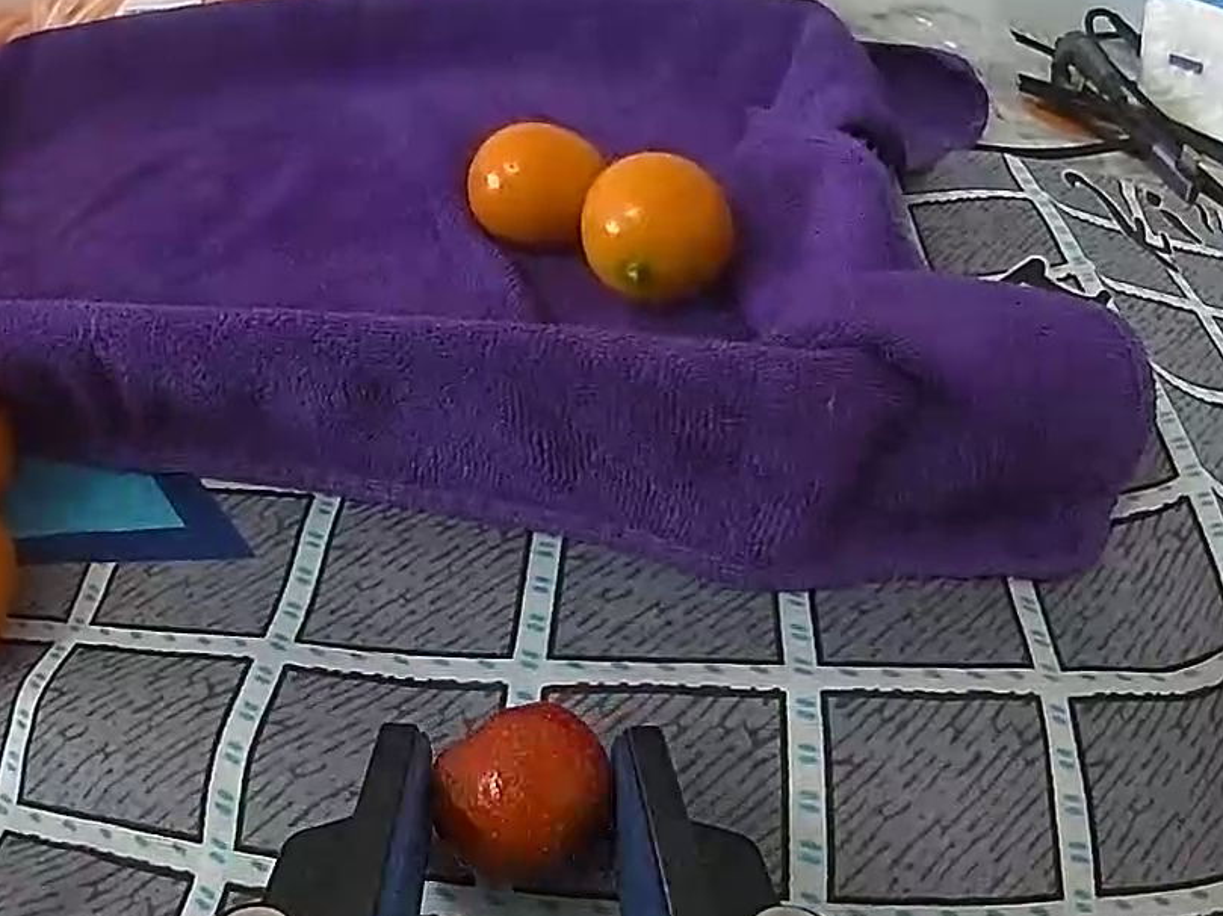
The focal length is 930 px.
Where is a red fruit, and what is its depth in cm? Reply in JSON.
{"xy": [522, 786], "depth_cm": 10.4}
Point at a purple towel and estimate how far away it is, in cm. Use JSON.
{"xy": [212, 254], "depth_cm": 23.2}
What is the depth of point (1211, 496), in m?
0.139
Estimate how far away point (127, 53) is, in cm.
31.2
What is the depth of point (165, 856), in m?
0.125
